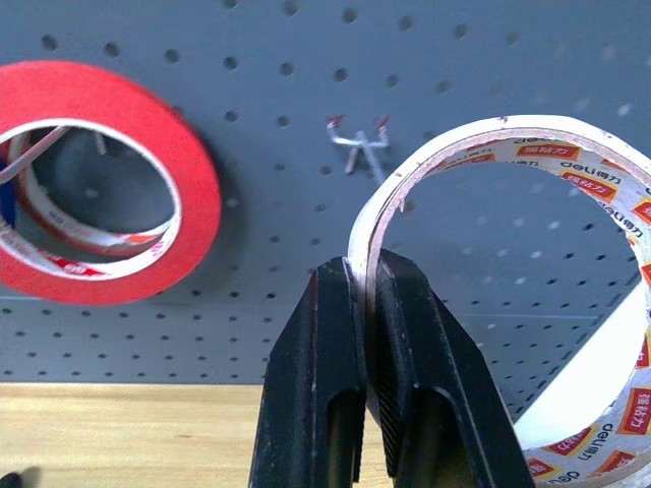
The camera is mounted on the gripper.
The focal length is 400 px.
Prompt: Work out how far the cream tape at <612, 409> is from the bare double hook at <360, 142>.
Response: 15.7 cm.

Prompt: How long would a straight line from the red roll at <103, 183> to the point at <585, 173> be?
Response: 21.3 cm.

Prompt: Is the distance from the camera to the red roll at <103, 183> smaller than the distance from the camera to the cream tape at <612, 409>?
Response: No.

